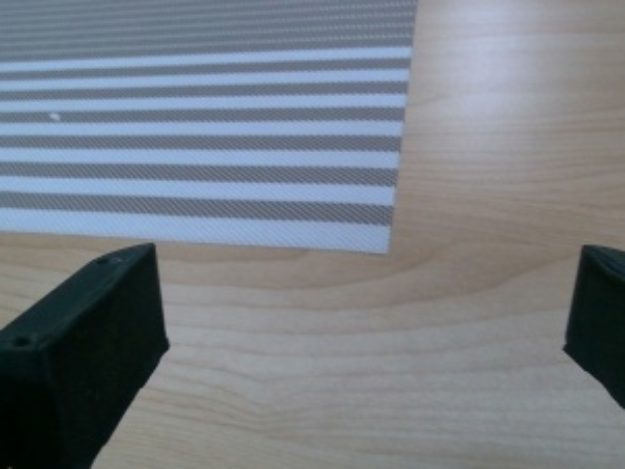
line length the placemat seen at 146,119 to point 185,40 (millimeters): 82
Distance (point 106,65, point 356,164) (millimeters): 208
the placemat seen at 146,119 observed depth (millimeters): 272
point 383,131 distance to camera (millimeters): 230
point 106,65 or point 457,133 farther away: point 106,65
